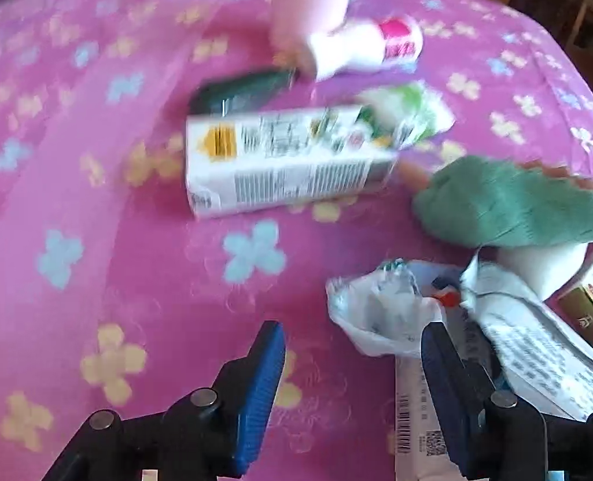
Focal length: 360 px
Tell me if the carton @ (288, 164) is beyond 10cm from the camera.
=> yes
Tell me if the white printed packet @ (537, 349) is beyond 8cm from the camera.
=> yes
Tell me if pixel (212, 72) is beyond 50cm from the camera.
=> no
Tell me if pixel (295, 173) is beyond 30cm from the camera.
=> no
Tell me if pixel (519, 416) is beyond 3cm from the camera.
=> yes
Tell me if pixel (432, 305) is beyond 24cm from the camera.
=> no
